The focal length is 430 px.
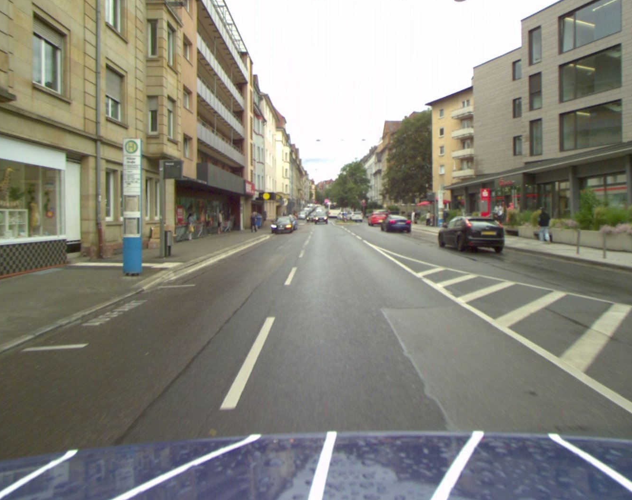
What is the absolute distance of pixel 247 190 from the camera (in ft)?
119

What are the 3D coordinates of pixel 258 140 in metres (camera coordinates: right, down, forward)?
(-6.42, -12.53, 48.62)

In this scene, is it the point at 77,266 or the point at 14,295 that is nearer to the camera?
the point at 14,295

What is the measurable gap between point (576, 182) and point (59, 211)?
89.3 feet

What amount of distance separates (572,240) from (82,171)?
66.9ft

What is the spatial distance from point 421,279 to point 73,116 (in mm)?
10987

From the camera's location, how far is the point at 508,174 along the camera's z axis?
33.6 meters

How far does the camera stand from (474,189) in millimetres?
44379

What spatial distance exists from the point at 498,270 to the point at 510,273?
2.75 ft

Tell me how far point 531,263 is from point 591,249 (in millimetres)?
6444

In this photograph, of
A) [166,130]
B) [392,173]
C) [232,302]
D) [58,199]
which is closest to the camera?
[232,302]

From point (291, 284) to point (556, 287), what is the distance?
19.6 feet

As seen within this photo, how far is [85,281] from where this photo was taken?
1118 cm

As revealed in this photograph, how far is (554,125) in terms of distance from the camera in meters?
30.3

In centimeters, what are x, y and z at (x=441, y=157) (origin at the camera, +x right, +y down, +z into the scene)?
(1852, -1368, 6195)

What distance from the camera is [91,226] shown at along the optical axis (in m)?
14.1

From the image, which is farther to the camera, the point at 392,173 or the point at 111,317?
the point at 392,173

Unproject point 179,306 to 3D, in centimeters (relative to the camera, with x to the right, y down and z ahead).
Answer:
(-257, 104, 847)

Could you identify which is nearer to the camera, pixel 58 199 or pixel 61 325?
pixel 61 325

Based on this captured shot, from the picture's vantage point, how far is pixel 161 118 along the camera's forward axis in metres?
18.1

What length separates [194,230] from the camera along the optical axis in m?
24.1

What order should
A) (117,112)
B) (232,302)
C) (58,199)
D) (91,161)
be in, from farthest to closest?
(117,112), (91,161), (58,199), (232,302)

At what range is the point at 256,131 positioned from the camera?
1842 inches
